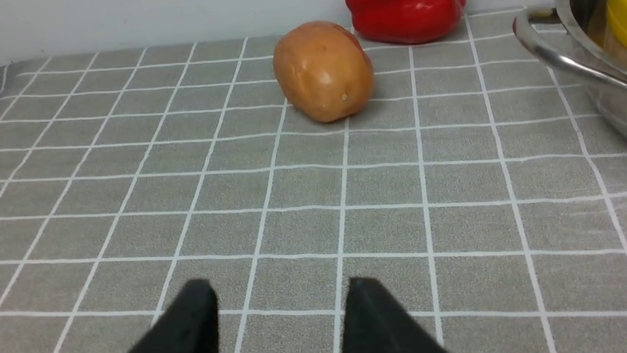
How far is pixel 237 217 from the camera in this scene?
0.375 meters

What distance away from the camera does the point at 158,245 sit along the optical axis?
364 millimetres

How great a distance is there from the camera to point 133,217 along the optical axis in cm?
38.5

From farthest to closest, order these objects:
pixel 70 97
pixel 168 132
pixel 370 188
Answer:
pixel 70 97
pixel 168 132
pixel 370 188

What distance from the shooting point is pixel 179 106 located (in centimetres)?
48.3

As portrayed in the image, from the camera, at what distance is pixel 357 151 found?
413 mm

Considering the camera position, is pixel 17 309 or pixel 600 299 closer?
pixel 600 299

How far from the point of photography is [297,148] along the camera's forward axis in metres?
0.423

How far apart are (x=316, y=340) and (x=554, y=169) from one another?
17.7 centimetres

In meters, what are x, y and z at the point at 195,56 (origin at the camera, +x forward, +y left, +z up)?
(0.547, 0.102, 0.105)

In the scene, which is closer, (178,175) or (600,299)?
(600,299)

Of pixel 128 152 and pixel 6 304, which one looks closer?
pixel 6 304

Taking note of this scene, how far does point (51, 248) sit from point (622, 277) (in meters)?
0.307

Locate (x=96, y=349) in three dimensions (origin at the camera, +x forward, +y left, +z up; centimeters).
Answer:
(31.1, 10.7, -8.6)

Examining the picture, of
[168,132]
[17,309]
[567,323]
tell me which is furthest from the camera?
[168,132]

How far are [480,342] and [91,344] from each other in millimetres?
187

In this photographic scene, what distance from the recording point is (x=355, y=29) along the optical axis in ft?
1.749

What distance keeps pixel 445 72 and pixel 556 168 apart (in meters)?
0.127

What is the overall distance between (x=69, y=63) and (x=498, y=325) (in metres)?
0.438

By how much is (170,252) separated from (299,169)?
98 millimetres

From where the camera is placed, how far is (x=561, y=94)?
1.432 feet

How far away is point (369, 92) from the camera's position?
429 mm

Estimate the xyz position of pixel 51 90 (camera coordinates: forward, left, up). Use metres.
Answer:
(0.526, 0.222, 0.073)
